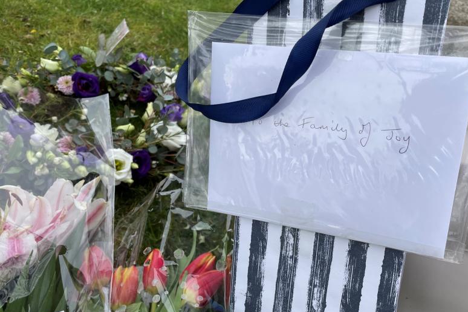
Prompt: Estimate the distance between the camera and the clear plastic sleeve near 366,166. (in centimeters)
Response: 58.2 centimeters

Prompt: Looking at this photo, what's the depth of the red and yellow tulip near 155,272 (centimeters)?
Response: 61.6 centimeters

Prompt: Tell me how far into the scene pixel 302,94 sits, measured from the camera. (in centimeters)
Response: 58.3 centimeters

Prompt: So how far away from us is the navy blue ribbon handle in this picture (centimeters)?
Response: 55.1 centimeters

